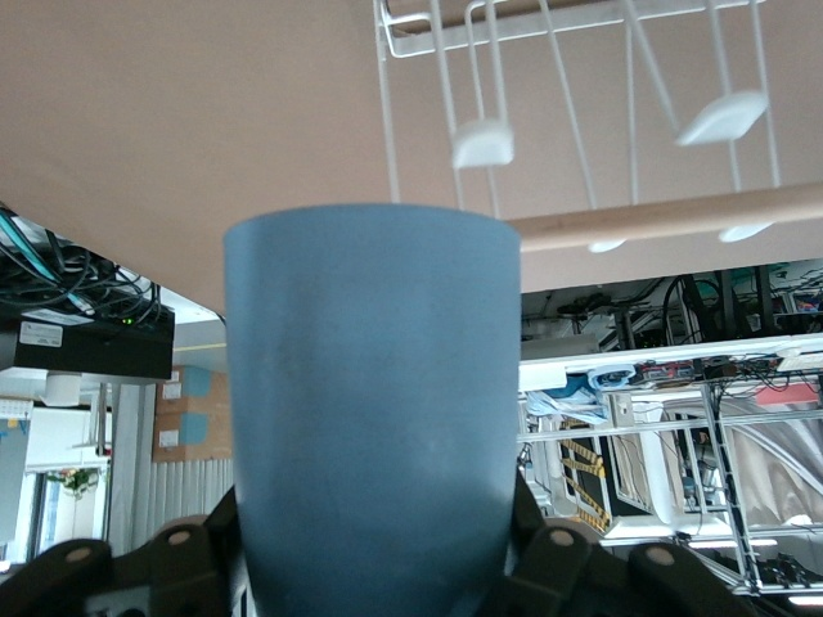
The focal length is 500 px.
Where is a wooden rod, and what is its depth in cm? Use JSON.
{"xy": [790, 205], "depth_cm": 18.9}
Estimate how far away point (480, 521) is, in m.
0.11
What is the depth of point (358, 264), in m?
0.10
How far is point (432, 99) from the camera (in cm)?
37.6
